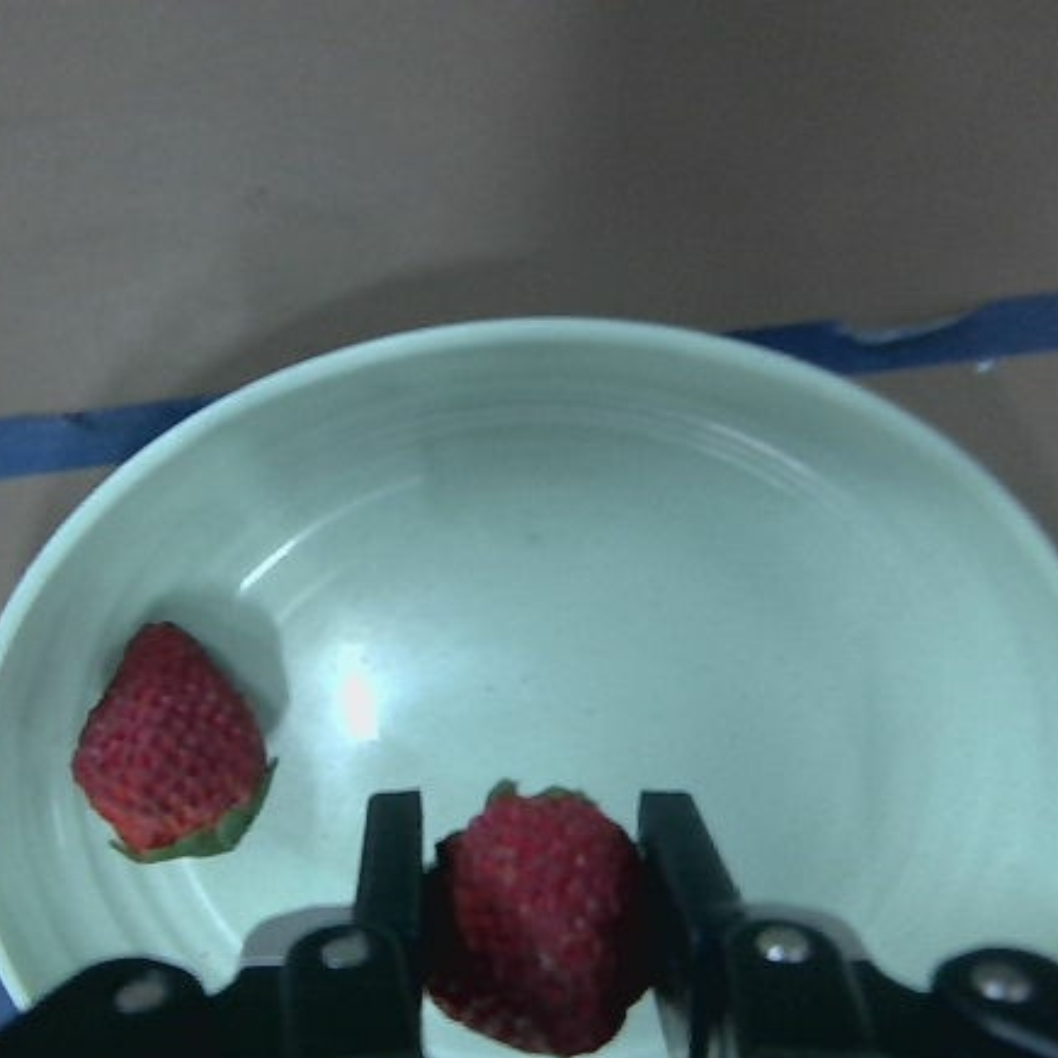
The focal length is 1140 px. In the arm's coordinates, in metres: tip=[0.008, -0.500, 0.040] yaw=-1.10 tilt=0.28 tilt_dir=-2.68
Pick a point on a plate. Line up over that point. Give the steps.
Plate: at (615, 559)
Where the gripper would land: (535, 854)
Offset right in the picture ≈ 0.015 m
Offset up in the picture ≈ 0.023 m
Picture right, in the arm's axes = (cos(yaw), sin(yaw)) = (cos(-1.10), sin(-1.10)) = (0.454, -0.891)
Picture up, in the arm's axes = (-sin(yaw), cos(yaw)) = (0.891, 0.454)
Move = offset right × picture right + offset up × picture up = 0.015 × (0.454, -0.891) + 0.023 × (0.891, 0.454) = (0.027, -0.003) m
Target = tip + move = (0.008, -0.500) + (0.027, -0.003) = (0.035, -0.503) m
Length of the move = √(0.027² + (-0.003)²) = 0.027 m
Lined up before moving (within 0.02 m)? 0.027 ≥ 0.02, so no
